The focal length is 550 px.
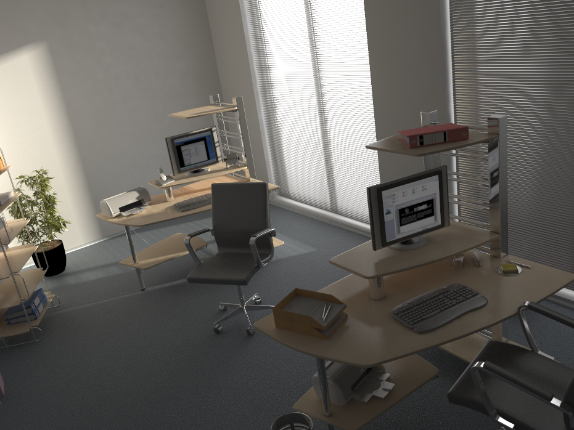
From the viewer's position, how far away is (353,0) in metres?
4.76

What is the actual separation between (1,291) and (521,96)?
14.4 feet

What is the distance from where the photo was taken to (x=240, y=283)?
3892 millimetres

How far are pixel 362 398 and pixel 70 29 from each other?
198 inches

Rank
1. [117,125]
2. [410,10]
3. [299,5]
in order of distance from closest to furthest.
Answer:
[410,10] < [299,5] < [117,125]

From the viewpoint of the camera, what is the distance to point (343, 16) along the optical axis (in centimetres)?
493

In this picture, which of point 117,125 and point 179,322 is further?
point 117,125

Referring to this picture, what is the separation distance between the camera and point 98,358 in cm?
418

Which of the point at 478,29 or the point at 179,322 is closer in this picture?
the point at 478,29

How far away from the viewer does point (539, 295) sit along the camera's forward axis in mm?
2779

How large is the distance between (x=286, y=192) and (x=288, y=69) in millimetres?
1492

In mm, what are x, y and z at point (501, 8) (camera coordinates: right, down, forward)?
(1448, -1392, 3678)

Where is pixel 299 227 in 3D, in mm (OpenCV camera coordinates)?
(136, 139, 6040)

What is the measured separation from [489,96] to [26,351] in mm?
4108

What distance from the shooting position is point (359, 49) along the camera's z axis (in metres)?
5.06

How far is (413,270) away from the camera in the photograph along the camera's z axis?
322 cm

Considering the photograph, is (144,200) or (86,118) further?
(86,118)

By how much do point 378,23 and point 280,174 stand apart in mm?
2546

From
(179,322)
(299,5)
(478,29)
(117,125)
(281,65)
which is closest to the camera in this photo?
(478,29)

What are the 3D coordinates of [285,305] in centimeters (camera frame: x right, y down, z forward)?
(-1, 48, 290)

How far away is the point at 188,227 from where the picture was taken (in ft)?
21.6

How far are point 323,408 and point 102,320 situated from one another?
8.55 feet

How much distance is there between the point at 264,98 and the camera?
253 inches
